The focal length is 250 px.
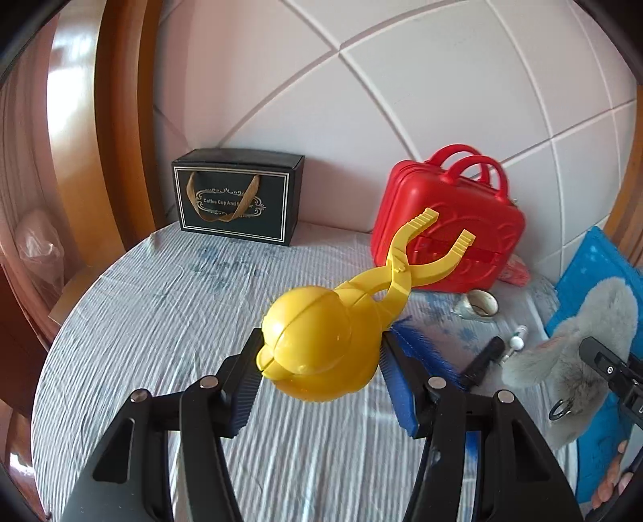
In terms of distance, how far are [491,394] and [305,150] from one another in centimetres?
61.6

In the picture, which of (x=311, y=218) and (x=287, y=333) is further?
(x=311, y=218)

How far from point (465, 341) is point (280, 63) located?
672 millimetres

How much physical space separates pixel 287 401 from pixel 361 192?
0.469 meters

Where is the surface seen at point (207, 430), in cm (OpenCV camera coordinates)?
(-3.1, 4.3, 5.2)

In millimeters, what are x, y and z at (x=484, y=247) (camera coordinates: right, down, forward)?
(304, -43, 384)

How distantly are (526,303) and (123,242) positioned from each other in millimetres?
1141

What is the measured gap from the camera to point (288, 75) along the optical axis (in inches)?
15.43

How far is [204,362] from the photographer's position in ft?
1.014

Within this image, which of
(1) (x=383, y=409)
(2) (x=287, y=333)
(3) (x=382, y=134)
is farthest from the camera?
(3) (x=382, y=134)

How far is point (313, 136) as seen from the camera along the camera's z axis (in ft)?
1.582

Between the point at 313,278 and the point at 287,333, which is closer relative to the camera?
the point at 287,333

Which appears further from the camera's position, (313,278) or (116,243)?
(116,243)

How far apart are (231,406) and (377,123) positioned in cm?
54.6

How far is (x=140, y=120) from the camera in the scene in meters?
0.365

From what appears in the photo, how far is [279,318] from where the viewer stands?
84 mm

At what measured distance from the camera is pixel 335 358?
8.4cm

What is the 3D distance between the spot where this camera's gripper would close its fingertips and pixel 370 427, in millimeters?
232

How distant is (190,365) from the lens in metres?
0.300

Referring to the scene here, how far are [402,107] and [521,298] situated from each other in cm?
58.2

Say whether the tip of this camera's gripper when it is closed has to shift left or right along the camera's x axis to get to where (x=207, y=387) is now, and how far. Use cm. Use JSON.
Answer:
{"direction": "left", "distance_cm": 3.8}

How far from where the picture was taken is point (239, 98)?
0.429 metres

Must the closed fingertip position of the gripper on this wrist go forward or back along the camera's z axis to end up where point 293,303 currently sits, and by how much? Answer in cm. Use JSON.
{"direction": "back", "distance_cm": 4.5}

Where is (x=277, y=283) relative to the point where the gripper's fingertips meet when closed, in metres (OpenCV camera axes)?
(-0.078, -0.013, 0.317)

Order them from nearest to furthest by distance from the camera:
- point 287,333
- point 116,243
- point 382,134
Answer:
point 287,333, point 382,134, point 116,243

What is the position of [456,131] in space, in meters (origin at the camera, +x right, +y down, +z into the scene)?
(0.307, -0.316, 0.427)

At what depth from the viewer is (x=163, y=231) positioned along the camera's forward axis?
51.7cm
